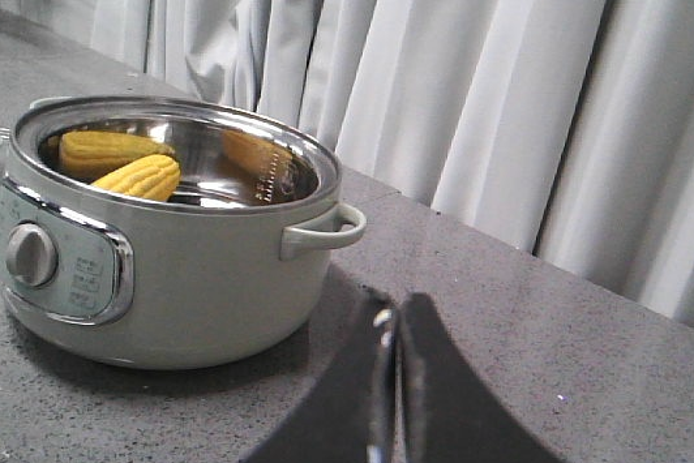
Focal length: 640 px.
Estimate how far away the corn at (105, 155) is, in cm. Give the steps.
Real size ~ 10.2 cm
Endpoints: (59, 155), (174, 155)
Size in the image = 174 - 59 = 115 px
Distance = focal length * real size / size in the image = 640 * 10.2 / 115 = 56.8 cm
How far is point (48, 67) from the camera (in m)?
1.076
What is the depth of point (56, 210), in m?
0.392
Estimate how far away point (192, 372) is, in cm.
45.5
